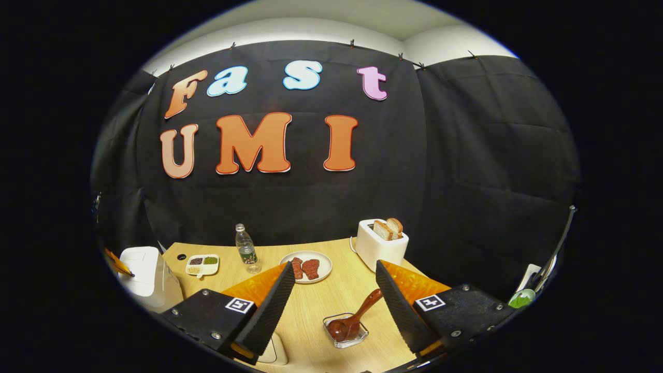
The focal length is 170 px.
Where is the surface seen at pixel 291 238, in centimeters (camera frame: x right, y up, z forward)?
(-22.1, -28.7, 82.4)

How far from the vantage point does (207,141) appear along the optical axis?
0.596 meters

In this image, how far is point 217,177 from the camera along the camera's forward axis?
25.78 inches

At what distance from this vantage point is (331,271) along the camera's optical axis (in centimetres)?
54.5

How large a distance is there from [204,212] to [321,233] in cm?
65.5

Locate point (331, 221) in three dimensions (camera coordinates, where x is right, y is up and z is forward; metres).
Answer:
(-0.010, -0.188, 0.865)

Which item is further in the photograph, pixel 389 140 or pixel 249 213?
pixel 389 140

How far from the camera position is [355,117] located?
2.544ft

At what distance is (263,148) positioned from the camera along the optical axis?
2.268 ft

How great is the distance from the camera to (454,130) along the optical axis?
0.667m

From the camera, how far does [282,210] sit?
2.558 ft

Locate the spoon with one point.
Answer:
(355, 318)

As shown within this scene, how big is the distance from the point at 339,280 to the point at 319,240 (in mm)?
389

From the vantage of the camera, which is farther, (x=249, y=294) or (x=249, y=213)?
(x=249, y=213)

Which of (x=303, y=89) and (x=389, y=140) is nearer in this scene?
(x=303, y=89)

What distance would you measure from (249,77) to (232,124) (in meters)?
0.308

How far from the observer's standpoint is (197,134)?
1.855 ft

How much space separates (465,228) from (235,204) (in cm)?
116.8
